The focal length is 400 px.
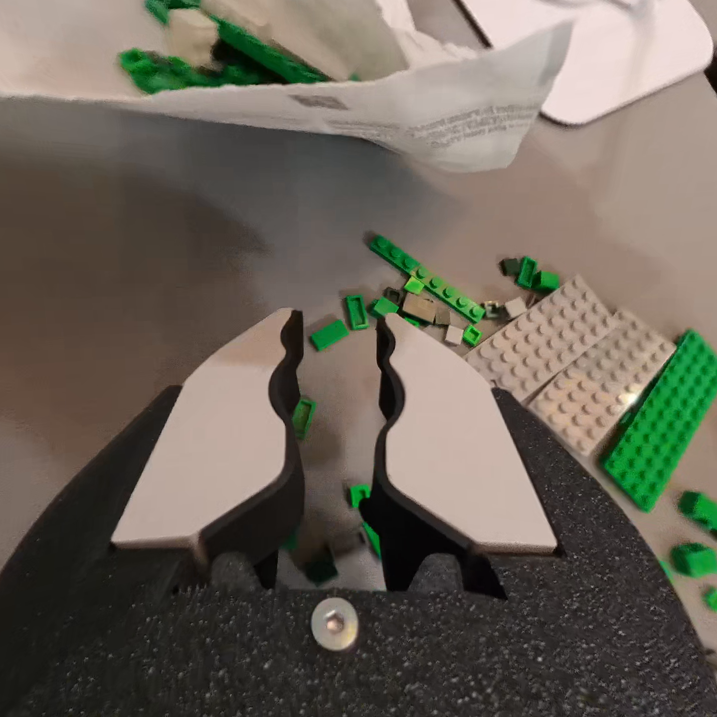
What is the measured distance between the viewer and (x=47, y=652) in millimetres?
49

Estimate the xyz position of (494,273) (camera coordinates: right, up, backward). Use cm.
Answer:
(6.9, 4.4, -20.8)

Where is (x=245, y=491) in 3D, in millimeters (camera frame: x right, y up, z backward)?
(-20, -23, -69)

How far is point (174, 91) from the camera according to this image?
0.081 metres

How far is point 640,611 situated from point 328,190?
0.618ft

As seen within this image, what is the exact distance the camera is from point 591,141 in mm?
241

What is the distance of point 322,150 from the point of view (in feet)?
0.649

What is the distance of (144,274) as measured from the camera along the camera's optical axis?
0.166 meters

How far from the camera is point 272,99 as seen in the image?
3.21 inches

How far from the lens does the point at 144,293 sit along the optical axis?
0.165 meters

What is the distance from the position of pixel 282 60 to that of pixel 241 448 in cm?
14.3

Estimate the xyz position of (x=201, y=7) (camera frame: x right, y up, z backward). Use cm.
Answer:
(-6.1, 13.7, -14.9)

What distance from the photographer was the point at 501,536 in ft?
0.214

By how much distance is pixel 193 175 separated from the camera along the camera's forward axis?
0.589ft

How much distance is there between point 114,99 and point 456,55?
0.311 feet

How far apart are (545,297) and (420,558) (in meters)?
0.169
